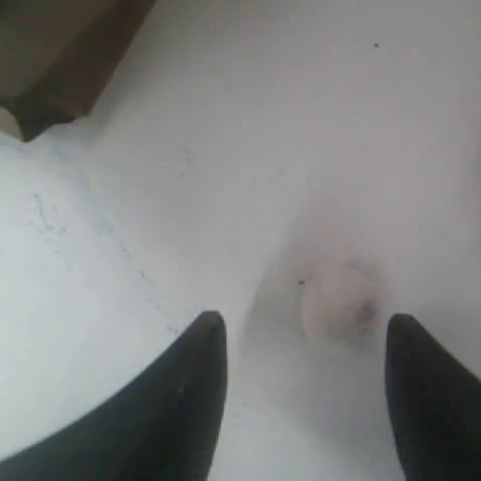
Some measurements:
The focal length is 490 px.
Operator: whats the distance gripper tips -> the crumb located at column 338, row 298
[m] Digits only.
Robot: 0.019
